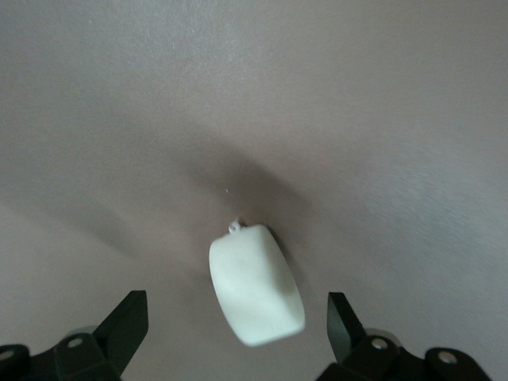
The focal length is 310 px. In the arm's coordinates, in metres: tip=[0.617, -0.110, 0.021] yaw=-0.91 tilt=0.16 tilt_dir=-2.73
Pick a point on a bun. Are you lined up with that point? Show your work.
Bun: at (255, 285)
Spot straight below the gripper: (237, 310)
Gap right in the picture ≈ 0.010 m
Gap up in the picture ≈ 0.016 m
Picture right, in the arm's axes = (cos(yaw), sin(yaw)) = (cos(-0.91), sin(-0.91)) = (0.614, -0.790)
Picture up, in the arm's axes = (-sin(yaw), cos(yaw)) = (0.790, 0.614)
Move = gap right × picture right + gap up × picture up = 0.010 × (0.614, -0.790) + 0.016 × (0.790, 0.614) = (0.019, 0.002) m
Target = tip + move = (0.617, -0.110) + (0.019, 0.002) = (0.636, -0.108) m
Distance to move = √(0.019² + 0.002²) = 0.019 m
Lined up (within 0.02 m)? 0.019 < 0.02, so yes
